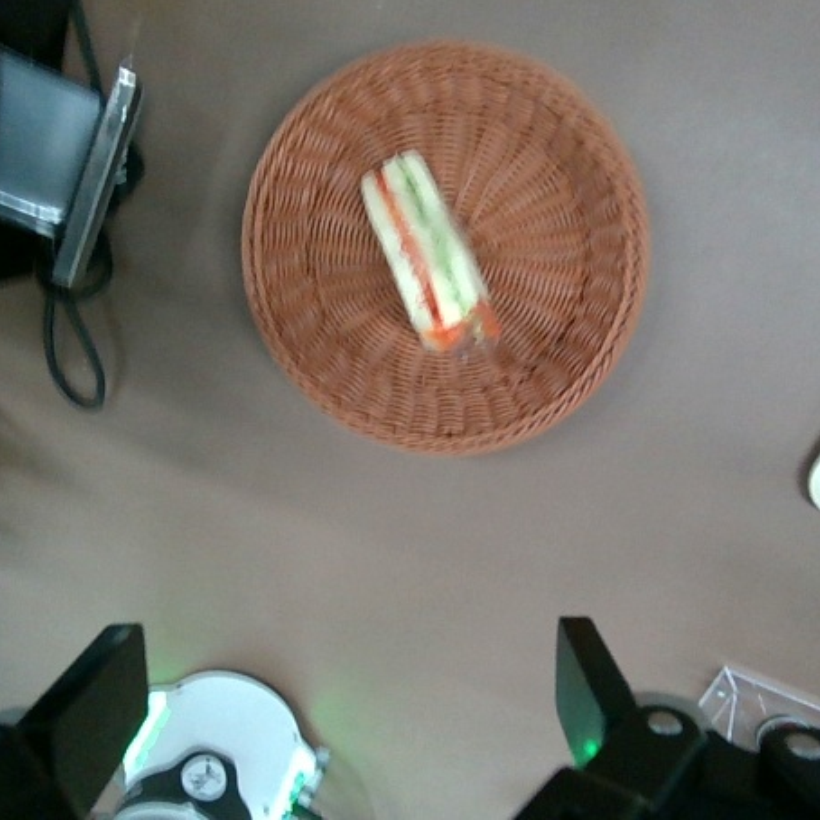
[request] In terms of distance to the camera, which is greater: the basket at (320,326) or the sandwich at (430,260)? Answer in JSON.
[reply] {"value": "basket"}
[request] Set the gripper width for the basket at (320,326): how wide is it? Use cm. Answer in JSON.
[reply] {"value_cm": 29.1}
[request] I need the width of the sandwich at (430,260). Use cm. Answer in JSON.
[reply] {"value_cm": 5.2}
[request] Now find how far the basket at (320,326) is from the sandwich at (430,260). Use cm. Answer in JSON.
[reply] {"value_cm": 14.3}
